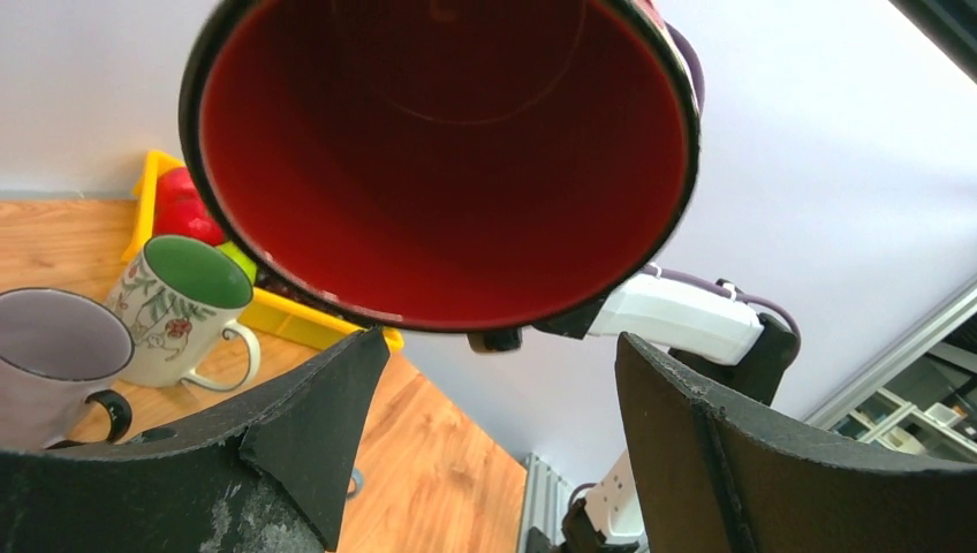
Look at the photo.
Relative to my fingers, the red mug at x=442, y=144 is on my left.
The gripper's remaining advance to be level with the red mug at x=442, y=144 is 4 cm.
